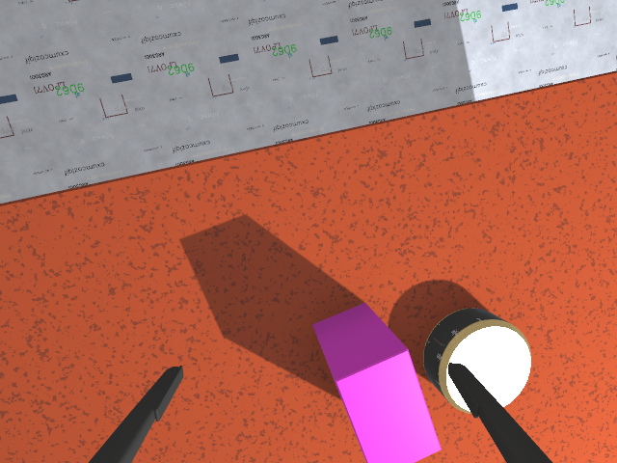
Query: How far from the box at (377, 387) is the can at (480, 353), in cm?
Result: Close to 11.8 centimeters.
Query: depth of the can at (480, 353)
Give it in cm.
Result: About 27.7 centimeters.
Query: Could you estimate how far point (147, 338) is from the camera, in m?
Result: It's 0.268 meters away.
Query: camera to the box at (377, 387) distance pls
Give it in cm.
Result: 21.1 centimeters.
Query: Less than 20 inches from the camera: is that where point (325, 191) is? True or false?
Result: True
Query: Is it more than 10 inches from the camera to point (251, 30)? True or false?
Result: True
